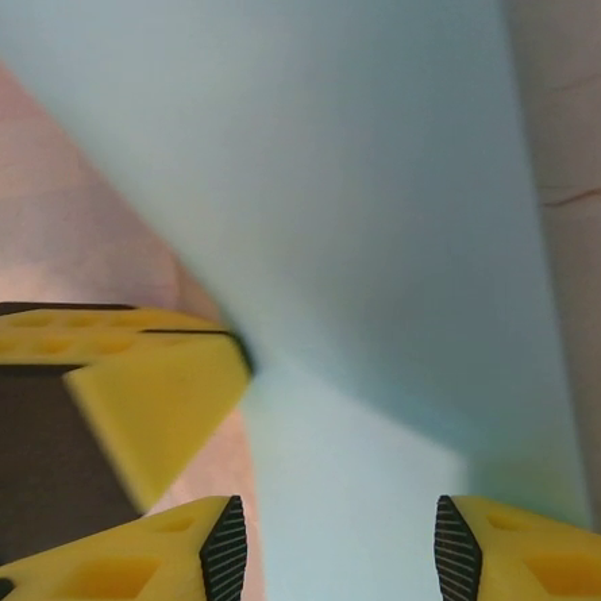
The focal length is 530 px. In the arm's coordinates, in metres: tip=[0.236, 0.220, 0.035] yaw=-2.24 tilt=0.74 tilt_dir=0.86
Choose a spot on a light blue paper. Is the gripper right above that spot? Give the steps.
Light blue paper: pixel (320, 147)
Going straight down, the gripper lands at: (412, 460)
Error right in the picture ≈ -0.022 m
Error up in the picture ≈ 0.059 m
Picture right, in the arm's axes = (cos(yaw), sin(yaw)) = (cos(-2.24), sin(-2.24)) = (-0.620, -0.784)
Picture up, in the arm's axes = (-sin(yaw), cos(yaw)) = (0.784, -0.620)
Move = error right × picture right + error up × picture up = -0.022 × (-0.620, -0.784) + 0.059 × (0.784, -0.620) = (0.060, -0.019) m
Target = tip + move = (0.236, 0.220) + (0.060, -0.019) = (0.296, 0.201) m
Distance to move = √(0.060² + (-0.019)²) = 0.063 m
Lined up (within 0.02 m)? 0.063 ≥ 0.02, so no
